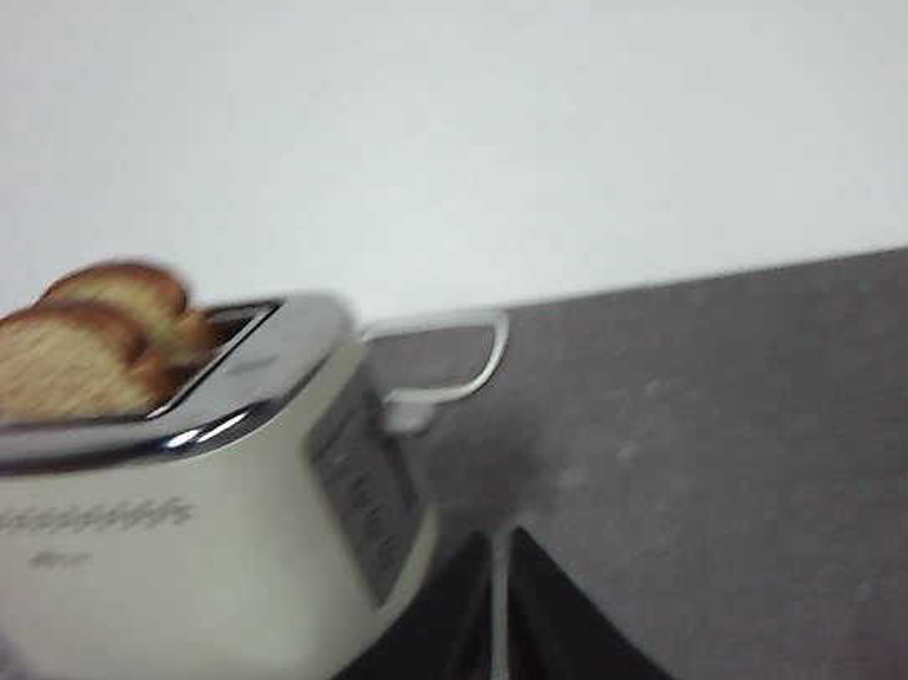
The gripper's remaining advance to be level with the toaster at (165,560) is seven inches.
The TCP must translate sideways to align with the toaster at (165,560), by six inches to the left.
